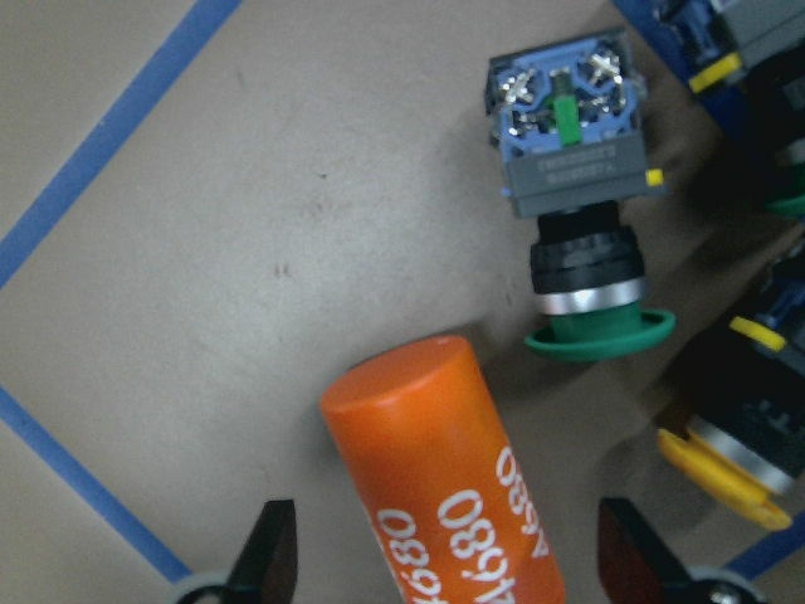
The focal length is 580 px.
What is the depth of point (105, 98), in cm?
17.9
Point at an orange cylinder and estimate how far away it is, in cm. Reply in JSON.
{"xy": [411, 418], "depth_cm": 14.5}
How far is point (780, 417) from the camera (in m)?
0.150
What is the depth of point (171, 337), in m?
0.193
